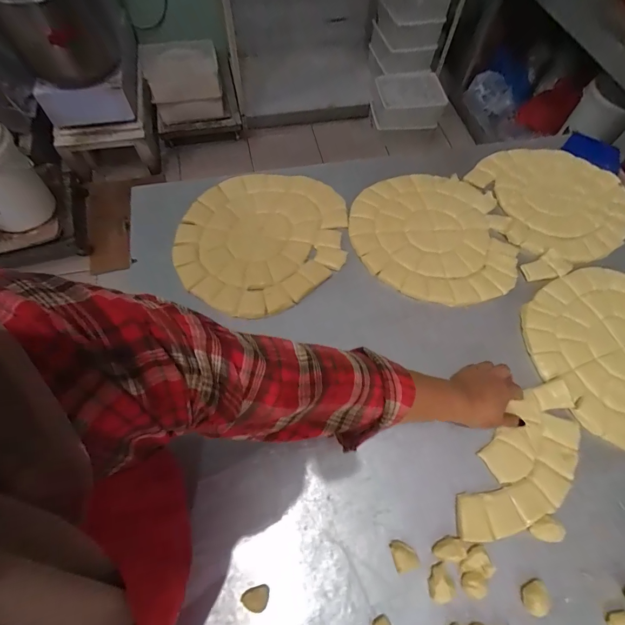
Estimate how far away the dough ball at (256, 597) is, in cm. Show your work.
Endpoints: (257, 585), (257, 613)
True size ≈ 3.4 cm
Size in pixels = 613 − 585 = 28 px
Focal length ≈ 340 px
Depth = focal length × true size ÷ size in pixels = 340 × 3.4 ÷ 28 = 41.3 cm
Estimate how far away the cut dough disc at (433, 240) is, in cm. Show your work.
Endpoints: (354, 249), (518, 249)
True size ≈ 32.0 cm
Size in pixels = 518 − 354 = 164 px
Depth = focal length × true size ÷ size in pixels = 340 × 32.0 ÷ 164 = 66.3 cm
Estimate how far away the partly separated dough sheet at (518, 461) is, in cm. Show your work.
Endpoints: (565, 384), (460, 537)
True size ≈ 26.9 cm
Size in pixels = √((565 − 460)² + (537 − 384)²) = 186 px
Depth = focal length × true size ÷ size in pixels = 340 × 26.9 ÷ 186 = 49.2 cm
